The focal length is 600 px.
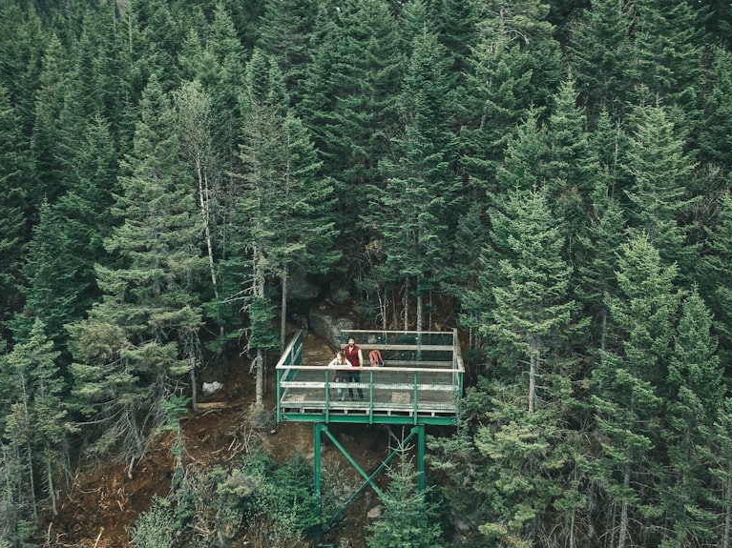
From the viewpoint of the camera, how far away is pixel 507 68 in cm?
2327

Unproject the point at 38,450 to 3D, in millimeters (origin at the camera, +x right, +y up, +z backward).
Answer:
(-13079, -7002, -24298)

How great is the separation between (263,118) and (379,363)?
34.9ft

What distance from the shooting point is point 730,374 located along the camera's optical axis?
18.2m

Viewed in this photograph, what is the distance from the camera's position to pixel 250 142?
942 inches

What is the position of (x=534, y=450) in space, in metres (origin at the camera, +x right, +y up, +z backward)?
(4.90, -5.09, -17.68)

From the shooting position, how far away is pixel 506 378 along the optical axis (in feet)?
66.0

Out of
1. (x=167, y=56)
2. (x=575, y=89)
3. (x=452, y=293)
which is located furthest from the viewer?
(x=167, y=56)

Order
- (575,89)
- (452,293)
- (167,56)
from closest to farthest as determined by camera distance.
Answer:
(452,293) → (575,89) → (167,56)

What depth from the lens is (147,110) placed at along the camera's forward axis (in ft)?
76.3

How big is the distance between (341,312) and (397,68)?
11.4m

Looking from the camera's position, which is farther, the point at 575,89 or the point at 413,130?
the point at 575,89

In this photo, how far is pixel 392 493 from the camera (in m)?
19.3

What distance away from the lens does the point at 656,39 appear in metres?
25.2

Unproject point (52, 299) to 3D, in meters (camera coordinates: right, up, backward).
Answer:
(-12.93, -1.03, -24.68)

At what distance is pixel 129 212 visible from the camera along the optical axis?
2269cm

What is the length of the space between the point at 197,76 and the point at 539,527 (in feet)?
80.4

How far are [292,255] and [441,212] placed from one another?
20.9 feet

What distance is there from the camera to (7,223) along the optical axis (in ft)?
93.0

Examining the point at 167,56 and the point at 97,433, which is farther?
the point at 167,56

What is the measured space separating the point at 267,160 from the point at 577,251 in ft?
39.5

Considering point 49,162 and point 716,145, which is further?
point 49,162

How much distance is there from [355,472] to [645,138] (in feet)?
49.9
